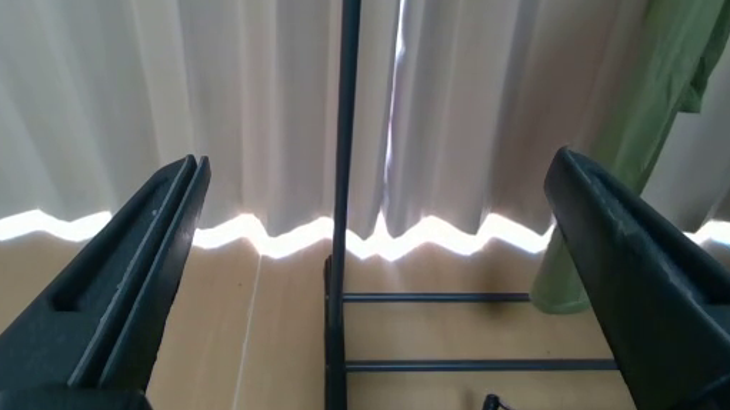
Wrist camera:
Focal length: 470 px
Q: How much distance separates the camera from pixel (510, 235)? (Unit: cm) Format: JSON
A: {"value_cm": 113.3}
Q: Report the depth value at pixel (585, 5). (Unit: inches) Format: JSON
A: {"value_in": 32.5}
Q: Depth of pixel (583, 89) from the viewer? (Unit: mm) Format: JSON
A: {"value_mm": 925}
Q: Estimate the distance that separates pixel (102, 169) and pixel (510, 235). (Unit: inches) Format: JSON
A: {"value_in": 37.6}
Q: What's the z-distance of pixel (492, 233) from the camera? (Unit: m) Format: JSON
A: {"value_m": 1.135}
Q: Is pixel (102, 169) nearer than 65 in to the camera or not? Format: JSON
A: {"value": true}
